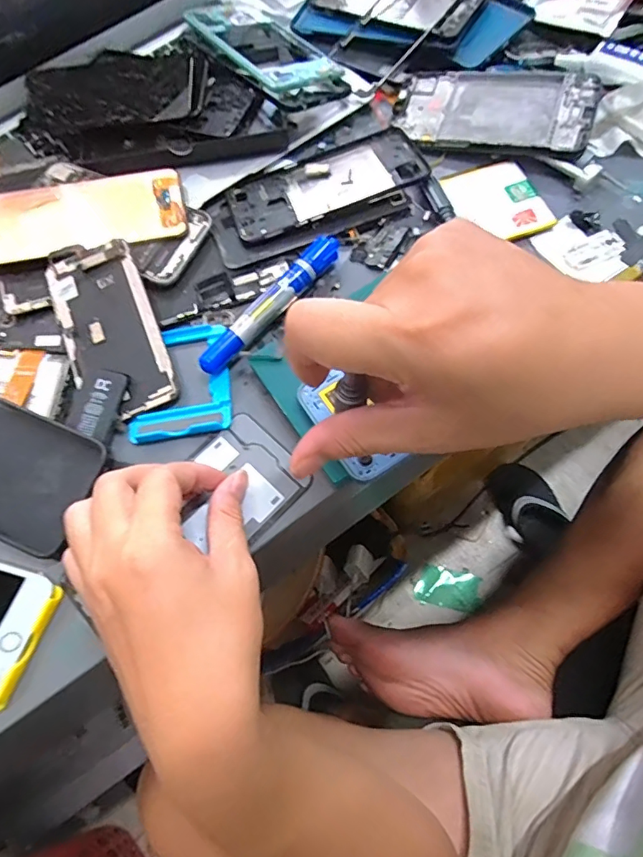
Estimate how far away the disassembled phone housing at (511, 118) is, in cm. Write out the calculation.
Edge pixels: (403, 105), (595, 114)
Real size parallel to the image plane: about 15.5 cm
Size in the image = sqrt((595 - 403)^2 + (114 - 105)^2) = 192 px
Focal length: about 490 px
Distance from the camera = focal length * real size / size in the image = 490 * 15.5 / 192 = 39.6 cm
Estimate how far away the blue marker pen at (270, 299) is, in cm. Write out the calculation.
Edge pixels: (204, 372), (337, 239)
Real size parallel to the image plane: about 13.4 cm
Size in the image = sqrt((337 - 204)^2 + (372 - 239)^2) = 188 px
Distance from the camera = focal length * real size / size in the image = 490 * 13.4 / 188 = 34.9 cm
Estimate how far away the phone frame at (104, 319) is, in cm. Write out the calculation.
Edge pixels: (79, 250), (138, 414)
Real size parallel to the image plane: about 12.6 cm
Size in the image = sqrt((138 - 79)^2 + (414 - 250)^2) = 174 px
Distance from the camera = focal length * real size / size in the image = 490 * 12.6 / 174 = 35.5 cm
